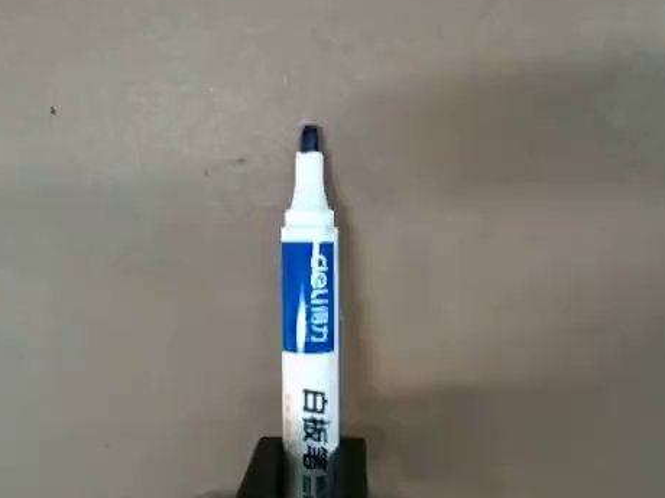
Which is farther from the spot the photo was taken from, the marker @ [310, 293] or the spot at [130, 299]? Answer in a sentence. Of the marker @ [310, 293] and the spot at [130, 299], the more distant from the viewpoint is the spot at [130, 299].
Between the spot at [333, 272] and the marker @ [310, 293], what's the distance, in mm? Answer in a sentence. From the spot at [333, 272] to the marker @ [310, 293] it is 8 millimeters.
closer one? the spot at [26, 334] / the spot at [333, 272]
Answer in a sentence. In the comparison between the spot at [26, 334] and the spot at [333, 272], the closer to the camera is the spot at [333, 272].
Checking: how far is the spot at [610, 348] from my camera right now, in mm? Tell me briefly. The camera depth at the spot at [610, 348] is 144 millimeters.
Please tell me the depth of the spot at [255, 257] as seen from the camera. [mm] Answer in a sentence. The spot at [255, 257] has a depth from the camera of 157 millimeters.
